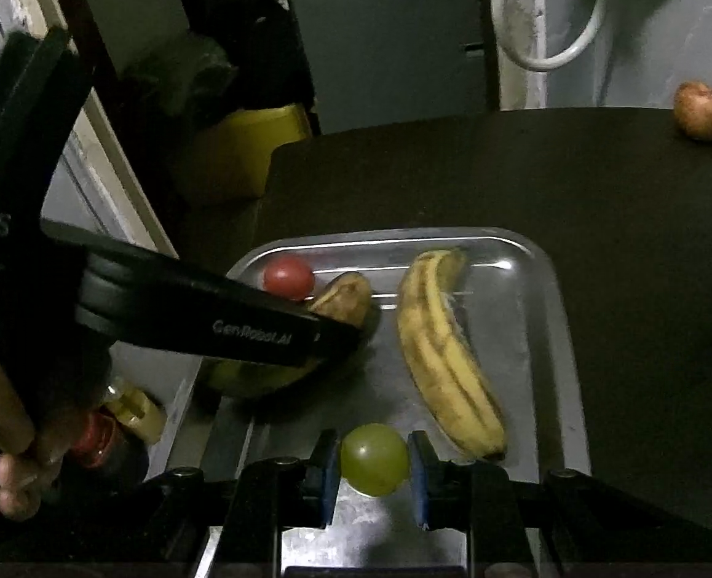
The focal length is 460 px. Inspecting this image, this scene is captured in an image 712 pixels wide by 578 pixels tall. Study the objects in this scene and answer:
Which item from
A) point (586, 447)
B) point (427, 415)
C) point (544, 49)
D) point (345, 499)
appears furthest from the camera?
point (544, 49)

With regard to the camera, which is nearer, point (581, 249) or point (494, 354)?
point (494, 354)

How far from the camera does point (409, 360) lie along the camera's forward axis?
0.215 m

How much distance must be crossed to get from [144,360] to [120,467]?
0.271m

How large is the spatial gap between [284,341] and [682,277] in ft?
0.829

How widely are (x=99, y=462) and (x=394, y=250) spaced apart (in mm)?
968

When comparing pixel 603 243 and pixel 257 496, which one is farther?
pixel 603 243

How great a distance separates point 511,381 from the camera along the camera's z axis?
220 mm

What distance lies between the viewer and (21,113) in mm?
92

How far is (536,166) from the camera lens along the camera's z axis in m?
0.350

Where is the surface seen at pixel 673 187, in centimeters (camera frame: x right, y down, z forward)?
(25.8, -9.0, 30.7)

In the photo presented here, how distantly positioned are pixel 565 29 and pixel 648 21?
0.162 meters

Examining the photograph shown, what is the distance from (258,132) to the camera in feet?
5.082

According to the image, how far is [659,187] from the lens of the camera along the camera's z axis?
0.310 m

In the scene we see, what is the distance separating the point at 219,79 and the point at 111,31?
551 millimetres

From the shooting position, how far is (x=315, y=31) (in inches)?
35.65

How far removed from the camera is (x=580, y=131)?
0.385 m

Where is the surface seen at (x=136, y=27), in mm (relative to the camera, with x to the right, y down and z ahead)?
(-848, -1028, 1426)

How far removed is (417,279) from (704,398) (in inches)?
6.67

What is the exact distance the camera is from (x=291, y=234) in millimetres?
340

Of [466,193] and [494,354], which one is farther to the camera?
[466,193]

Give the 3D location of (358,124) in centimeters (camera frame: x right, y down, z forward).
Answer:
(0.4, -40.6, 108.4)

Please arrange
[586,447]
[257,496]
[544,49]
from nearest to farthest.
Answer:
[257,496] → [586,447] → [544,49]
